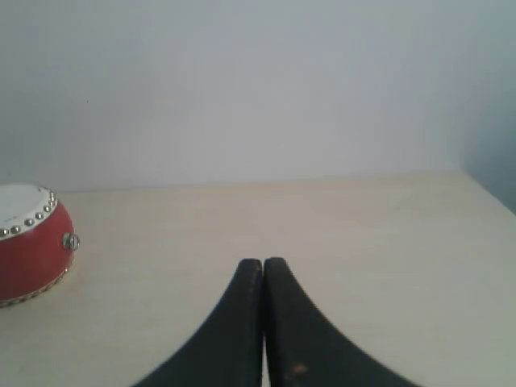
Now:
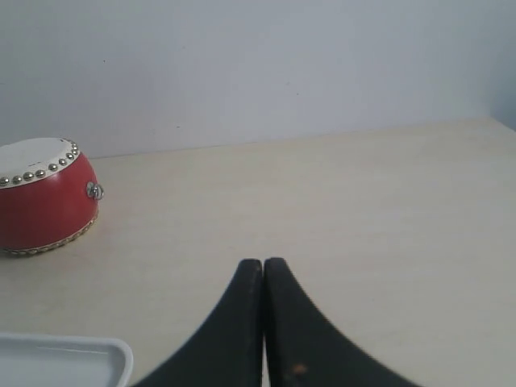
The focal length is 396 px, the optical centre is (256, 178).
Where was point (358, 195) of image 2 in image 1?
[333, 254]
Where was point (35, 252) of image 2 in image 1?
[5, 304]
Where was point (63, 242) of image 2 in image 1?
[35, 293]
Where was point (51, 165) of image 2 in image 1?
[27, 220]
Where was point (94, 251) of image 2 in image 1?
[67, 308]
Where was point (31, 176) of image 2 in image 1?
[5, 232]
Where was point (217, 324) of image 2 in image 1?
on the gripper
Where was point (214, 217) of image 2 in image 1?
[191, 272]
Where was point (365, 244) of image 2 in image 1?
[337, 313]
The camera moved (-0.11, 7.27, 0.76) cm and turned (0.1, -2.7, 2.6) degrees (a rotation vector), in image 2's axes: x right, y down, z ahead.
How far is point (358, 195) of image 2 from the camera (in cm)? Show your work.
Same point in image 1: (333, 254)
Lens distortion: small
Without the rotation = (333, 254) rotated by (-0.1, 2.7, -2.6) degrees = (356, 251)
Parallax in y = 251 − 195 = 56 px
Pixels from centre = 251 − 178 = 73 px
Depth = (focal length × move down − pixels from centre × move ahead) ÷ parallax = (396 × 7.27 − 73 × 0.76) ÷ 56 = (2878.92 − 55.48) ÷ 56 = 2823.44 ÷ 56 = 50.4 cm
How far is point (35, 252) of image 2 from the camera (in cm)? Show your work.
Same point in image 1: (5, 304)
Lens distortion: small
Without the rotation = (5, 304) rotated by (-0.1, 2.7, -2.6) degrees = (36, 312)
Parallax in y = 312 − 252 = 60 px
Pixels from centre = 312 − 178 = 134 px
Depth = (focal length × move down − pixels from centre × move ahead) ÷ parallax = (396 × 7.27 − 134 × 0.76) ÷ 60 = (2878.92 − 101.84) ÷ 60 = 2777.08 ÷ 60 = 46.3 cm
